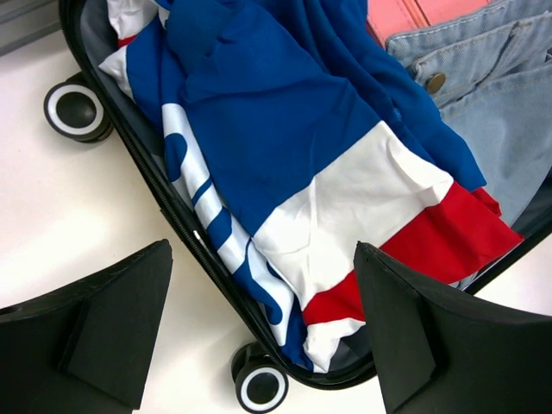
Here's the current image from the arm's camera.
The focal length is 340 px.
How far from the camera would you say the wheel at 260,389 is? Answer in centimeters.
Estimated at 34.0 centimeters.
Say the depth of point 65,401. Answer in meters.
Point 65,401 sits about 0.076 meters away.
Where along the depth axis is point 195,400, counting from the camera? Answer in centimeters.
Looks like 37.3 centimeters.
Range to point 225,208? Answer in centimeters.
That's 29.1 centimeters.
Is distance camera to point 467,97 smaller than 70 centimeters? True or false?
True.
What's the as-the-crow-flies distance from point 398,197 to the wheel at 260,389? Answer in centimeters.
Roughly 23.7 centimeters in a straight line.
